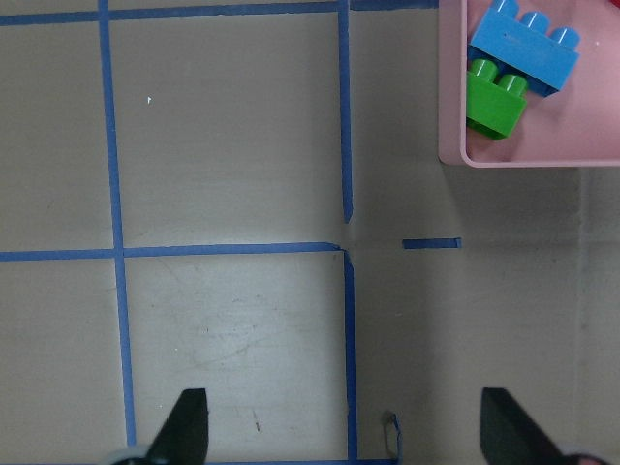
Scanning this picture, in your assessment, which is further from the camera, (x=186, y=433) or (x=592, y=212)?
(x=592, y=212)

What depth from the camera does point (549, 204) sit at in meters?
0.46

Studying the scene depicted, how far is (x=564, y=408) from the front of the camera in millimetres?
477

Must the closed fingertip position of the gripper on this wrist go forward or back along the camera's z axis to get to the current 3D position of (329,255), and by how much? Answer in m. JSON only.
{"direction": "forward", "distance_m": 0.308}

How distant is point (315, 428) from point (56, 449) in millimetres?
286

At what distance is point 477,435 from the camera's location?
482mm

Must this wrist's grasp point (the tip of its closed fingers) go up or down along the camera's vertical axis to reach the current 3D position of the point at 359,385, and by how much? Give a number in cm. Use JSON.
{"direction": "down", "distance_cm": 10.3}

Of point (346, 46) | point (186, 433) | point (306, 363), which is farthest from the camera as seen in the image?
point (306, 363)

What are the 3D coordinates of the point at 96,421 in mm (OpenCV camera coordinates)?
(-236, 205, 489)

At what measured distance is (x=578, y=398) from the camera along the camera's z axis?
1.560 ft

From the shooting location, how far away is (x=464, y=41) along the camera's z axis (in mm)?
355

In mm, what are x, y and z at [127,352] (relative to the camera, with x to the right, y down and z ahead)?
(-198, 126, 481)

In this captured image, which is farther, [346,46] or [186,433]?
[346,46]

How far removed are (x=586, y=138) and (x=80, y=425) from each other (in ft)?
2.01

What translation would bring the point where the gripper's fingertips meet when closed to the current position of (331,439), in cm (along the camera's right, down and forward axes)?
(0.8, 16.4, 32.5)

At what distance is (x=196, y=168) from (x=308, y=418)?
0.29 meters

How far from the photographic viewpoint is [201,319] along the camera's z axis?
477 mm

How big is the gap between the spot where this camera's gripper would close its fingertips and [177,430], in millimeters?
64

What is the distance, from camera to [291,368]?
1.574ft

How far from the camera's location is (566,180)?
456mm

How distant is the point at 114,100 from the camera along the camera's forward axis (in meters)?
0.46

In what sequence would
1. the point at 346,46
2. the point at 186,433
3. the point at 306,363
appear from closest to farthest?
the point at 186,433, the point at 346,46, the point at 306,363

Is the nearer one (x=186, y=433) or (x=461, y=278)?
(x=186, y=433)

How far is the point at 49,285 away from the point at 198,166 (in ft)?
0.67

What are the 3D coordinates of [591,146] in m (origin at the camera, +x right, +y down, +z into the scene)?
(0.280, -0.088, 0.450)

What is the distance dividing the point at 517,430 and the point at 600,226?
42.0cm

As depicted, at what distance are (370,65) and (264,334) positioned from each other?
298 millimetres
